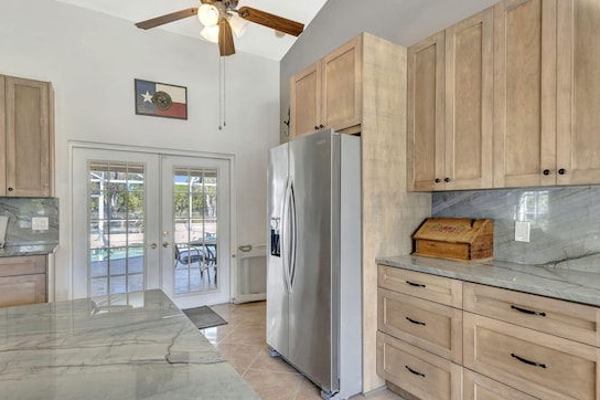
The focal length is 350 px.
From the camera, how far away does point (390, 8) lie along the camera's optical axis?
10.1 feet

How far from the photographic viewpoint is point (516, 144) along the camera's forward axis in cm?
189

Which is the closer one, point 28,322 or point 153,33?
point 28,322

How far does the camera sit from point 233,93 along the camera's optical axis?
4419 mm

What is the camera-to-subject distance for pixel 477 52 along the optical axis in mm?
2089

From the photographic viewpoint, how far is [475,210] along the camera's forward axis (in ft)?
7.94

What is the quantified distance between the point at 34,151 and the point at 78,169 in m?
0.50

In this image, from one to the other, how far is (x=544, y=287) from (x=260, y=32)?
389 centimetres

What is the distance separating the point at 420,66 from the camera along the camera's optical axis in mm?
2421

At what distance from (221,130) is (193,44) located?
3.35ft

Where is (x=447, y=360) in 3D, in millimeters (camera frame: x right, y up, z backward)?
(828, -902, -1936)

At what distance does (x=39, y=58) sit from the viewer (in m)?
3.41

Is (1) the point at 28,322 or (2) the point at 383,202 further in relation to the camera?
(2) the point at 383,202

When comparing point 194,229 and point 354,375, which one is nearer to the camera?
point 354,375

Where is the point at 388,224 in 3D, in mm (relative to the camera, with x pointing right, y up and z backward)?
(615, -174, -2418)

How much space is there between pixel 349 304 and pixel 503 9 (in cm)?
193

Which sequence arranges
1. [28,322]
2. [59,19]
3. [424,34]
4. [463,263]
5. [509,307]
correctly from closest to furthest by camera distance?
[28,322] → [509,307] → [463,263] → [424,34] → [59,19]

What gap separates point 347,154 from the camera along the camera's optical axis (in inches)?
89.0

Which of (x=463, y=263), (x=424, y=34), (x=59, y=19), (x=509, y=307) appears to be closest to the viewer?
(x=509, y=307)

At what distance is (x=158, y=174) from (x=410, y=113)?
2.83m

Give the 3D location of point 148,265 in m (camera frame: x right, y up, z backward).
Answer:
(-1.69, -0.74, -3.93)

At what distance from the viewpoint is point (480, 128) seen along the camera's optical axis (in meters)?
2.07

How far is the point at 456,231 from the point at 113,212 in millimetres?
3345
